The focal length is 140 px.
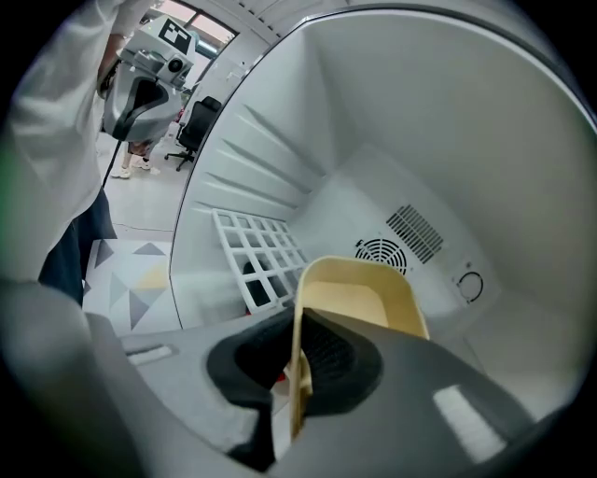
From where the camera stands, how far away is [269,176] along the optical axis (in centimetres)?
18.6

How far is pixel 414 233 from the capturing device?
17.9 cm

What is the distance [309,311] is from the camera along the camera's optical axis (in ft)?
0.330

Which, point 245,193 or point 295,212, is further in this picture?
point 295,212

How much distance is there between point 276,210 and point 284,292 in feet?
0.486

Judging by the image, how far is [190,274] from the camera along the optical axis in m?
0.237

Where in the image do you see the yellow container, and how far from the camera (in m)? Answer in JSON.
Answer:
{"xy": [359, 299], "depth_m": 0.135}

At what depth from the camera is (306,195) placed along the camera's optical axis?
267mm

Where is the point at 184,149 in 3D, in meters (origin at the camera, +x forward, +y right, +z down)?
(2.146, -2.373, -1.822)

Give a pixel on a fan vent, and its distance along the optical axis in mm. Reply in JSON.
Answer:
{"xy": [382, 252], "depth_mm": 203}

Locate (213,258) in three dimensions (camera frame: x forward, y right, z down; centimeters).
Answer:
(24.5, -16.5, 3.9)

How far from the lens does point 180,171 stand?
214.3cm

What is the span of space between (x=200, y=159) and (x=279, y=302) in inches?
6.94

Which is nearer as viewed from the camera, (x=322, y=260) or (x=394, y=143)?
(x=322, y=260)

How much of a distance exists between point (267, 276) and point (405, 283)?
0.510 feet

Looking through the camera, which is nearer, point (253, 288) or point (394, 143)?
point (394, 143)

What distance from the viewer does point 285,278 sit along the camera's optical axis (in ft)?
0.575

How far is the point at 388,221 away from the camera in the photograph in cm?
20.2

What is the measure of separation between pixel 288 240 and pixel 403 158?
235 millimetres

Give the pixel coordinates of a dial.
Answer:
[470,287]
